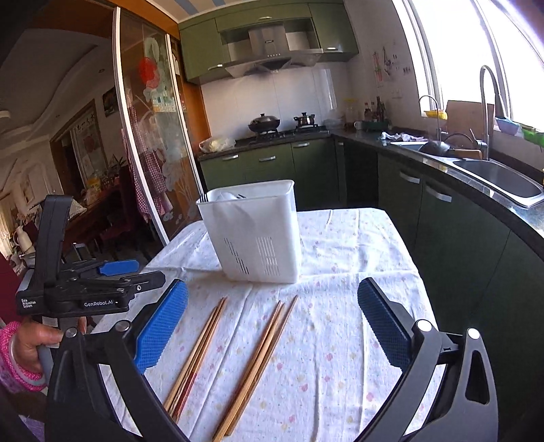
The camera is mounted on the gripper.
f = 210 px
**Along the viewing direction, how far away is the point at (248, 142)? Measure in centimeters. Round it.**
Roughly 193 cm

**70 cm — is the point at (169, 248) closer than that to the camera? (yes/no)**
Yes

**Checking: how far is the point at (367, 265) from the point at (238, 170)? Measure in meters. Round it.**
Roughly 1.73 m

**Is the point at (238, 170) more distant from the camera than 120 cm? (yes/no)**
Yes

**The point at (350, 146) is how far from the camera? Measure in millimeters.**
Roughly 1317 mm

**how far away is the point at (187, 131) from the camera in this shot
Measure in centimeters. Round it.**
Roughly 172 cm

